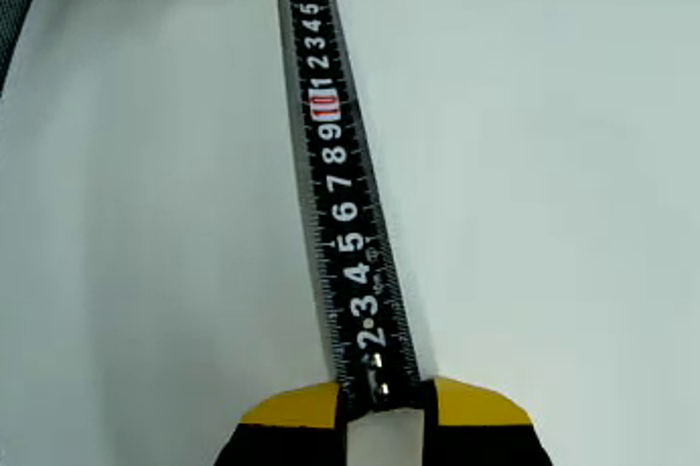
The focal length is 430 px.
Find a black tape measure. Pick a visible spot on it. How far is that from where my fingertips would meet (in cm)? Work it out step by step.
Where the fingertips would meet: at (398, 367), depth ≈ 12.5 cm
Black tape measure: at (374, 361), depth ≈ 10.7 cm
Forward = object depth − fingertip depth = 10.7 − 12.5 = -1.8 cm
Right of the fingertips ≈ -0.7 cm
Down from the fingertips ≈ -1.1 cm
Straight-line distance = √(forward² + right² + down²) = √((-1.8)² + (-0.7)² + (-1.1)²) = 2.2 cm
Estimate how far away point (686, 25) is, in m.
0.177
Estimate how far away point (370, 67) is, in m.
0.170
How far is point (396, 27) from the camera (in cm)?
17.8
